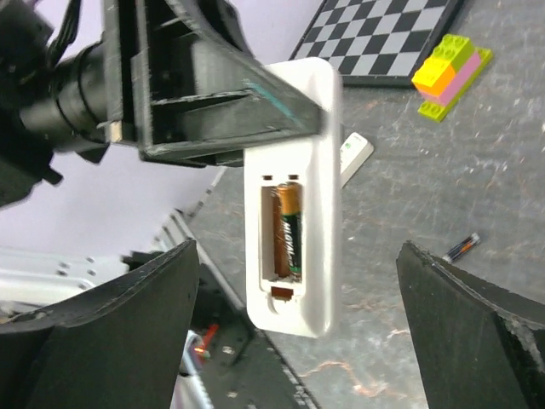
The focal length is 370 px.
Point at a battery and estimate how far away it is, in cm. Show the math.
Location: (287, 189)
Edges: (288, 182), (291, 273)
Span in pixels = √((291 − 288)² + (273 − 182)²) = 91 px
Real span ≈ 4.3 cm
Depth = focal length × real span / span in pixels = 370 × 4.3 / 91 = 17.5 cm
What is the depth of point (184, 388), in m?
0.520
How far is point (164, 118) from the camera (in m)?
0.177
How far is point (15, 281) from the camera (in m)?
0.384
